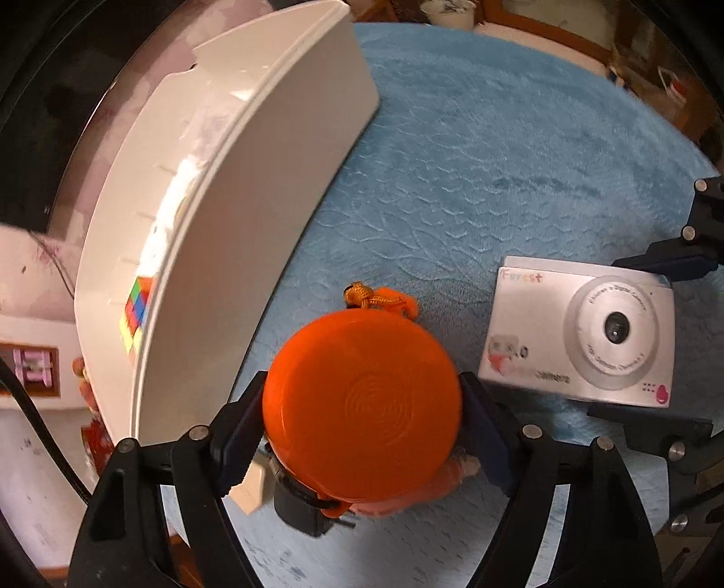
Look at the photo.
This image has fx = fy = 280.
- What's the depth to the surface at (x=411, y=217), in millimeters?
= 139
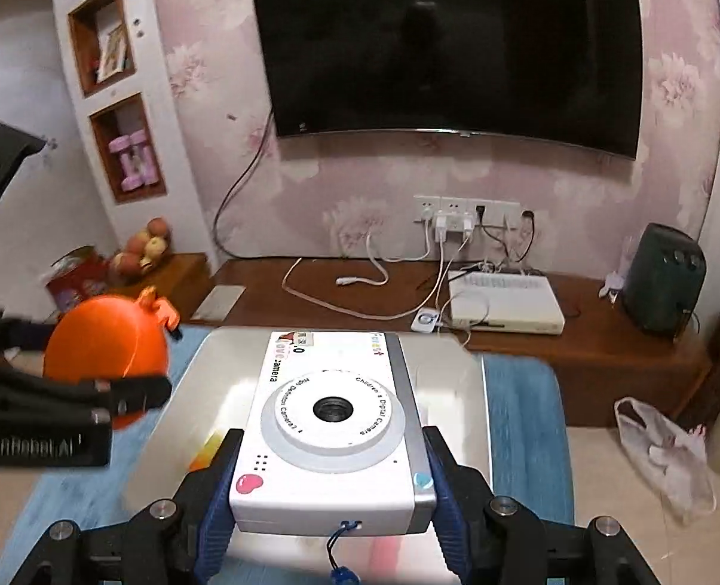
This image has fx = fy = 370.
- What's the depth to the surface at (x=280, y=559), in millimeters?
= 266
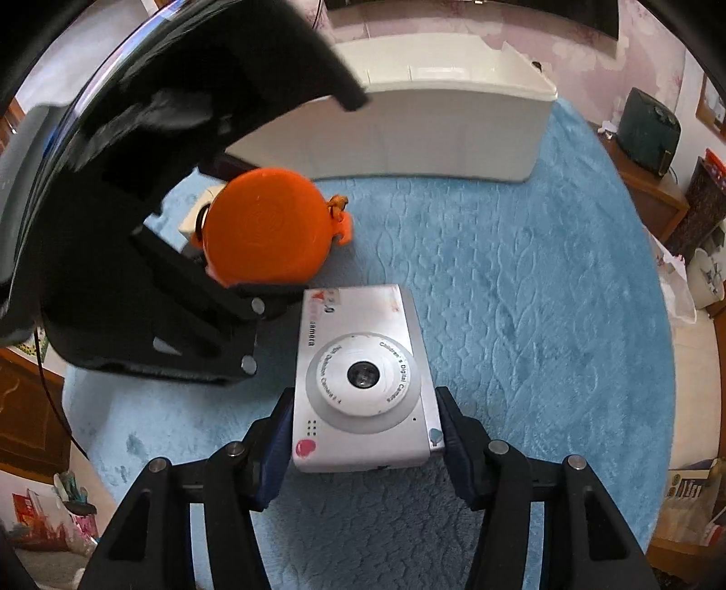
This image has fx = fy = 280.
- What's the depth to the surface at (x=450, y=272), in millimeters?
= 160
